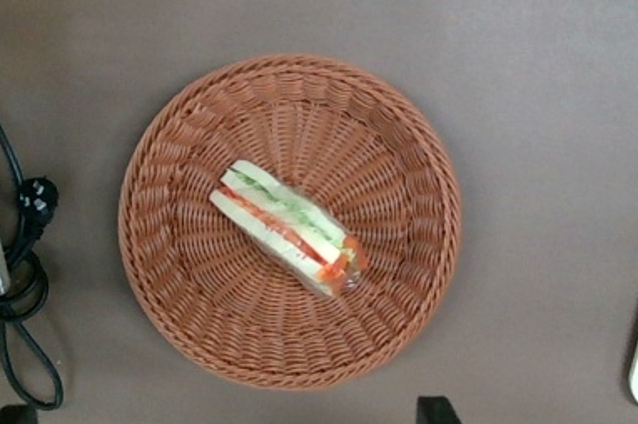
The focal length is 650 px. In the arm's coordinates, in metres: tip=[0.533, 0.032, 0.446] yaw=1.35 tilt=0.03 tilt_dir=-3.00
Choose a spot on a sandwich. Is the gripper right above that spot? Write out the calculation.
Sandwich: at (288, 227)
Spot straight below the gripper: (299, 197)
Offset right in the picture ≈ -0.009 m
Offset up in the picture ≈ -0.027 m
Picture right, in the arm's axes = (cos(yaw), sin(yaw)) = (cos(1.35), sin(1.35)) = (0.219, 0.976)
Picture up, in the arm's axes = (-sin(yaw), cos(yaw)) = (-0.976, 0.219)
Move = offset right · picture right + offset up · picture up = -0.009 · (0.219, 0.976) + (-0.027) · (-0.976, 0.219) = (0.024, -0.015) m
New position = tip + move = (0.533, 0.032) + (0.024, -0.015) = (0.557, 0.017) m
Length of the move = √(0.024² + (-0.015)²) = 0.028 m
Lined up (within 0.02 m)? 0.028 ≥ 0.02, so no
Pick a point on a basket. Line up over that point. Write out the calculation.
Basket: at (276, 346)
Spot straight below the gripper: (299, 197)
Offset right in the picture ≈ -0.024 m
Offset up in the picture ≈ -0.147 m
Picture right, in the arm's axes = (cos(yaw), sin(yaw)) = (cos(1.35), sin(1.35)) = (0.219, 0.976)
Picture up, in the arm's axes = (-sin(yaw), cos(yaw)) = (-0.976, 0.219)
Move = offset right · picture right + offset up · picture up = -0.024 · (0.219, 0.976) + (-0.147) · (-0.976, 0.219) = (0.138, -0.056) m
New position = tip + move = (0.533, 0.032) + (0.138, -0.056) = (0.671, -0.024) m
Length of the move = √(0.138² + (-0.056)²) = 0.149 m
Already lined up (within 0.02 m)? 0.149 ≥ 0.02, so no
